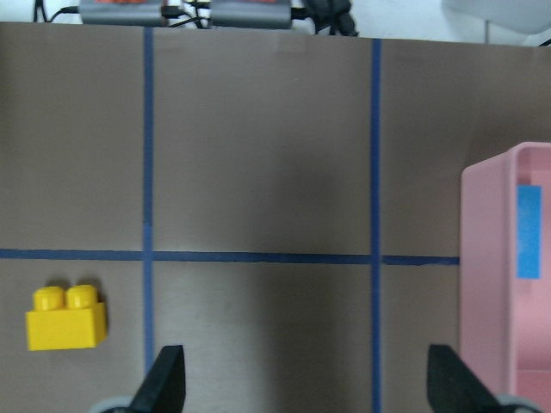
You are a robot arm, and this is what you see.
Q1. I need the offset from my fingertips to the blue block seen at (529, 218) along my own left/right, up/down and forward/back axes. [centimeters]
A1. 23.6 cm to the right, 2.0 cm up and 24.2 cm forward, relative to the hand.

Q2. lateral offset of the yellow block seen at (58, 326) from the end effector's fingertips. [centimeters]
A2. Close to 22.4 cm to the left.

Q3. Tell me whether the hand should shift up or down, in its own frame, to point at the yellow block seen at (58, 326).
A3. In the gripper frame, pointing straight at the yellow block seen at (58, 326) requires the gripper to move down.

